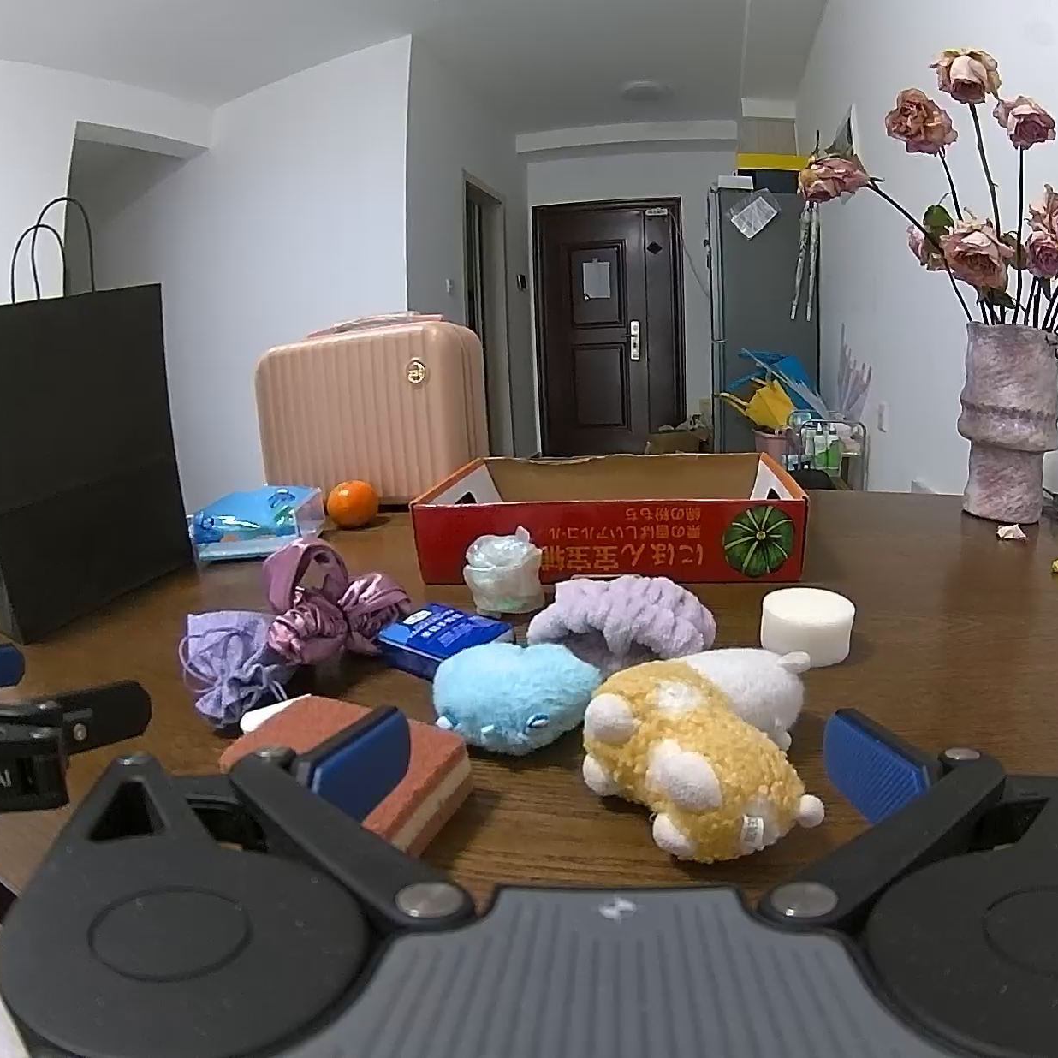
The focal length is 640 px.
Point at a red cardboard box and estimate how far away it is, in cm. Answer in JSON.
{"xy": [692, 519], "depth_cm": 49.9}
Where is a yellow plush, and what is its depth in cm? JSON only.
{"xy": [668, 743], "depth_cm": 23.8}
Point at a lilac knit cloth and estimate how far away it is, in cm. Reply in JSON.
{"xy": [620, 623], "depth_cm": 34.4}
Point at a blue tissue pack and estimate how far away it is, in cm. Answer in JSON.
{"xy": [439, 631], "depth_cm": 38.3}
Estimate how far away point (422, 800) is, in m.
0.235
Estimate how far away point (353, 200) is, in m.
2.574
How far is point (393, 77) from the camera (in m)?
2.334
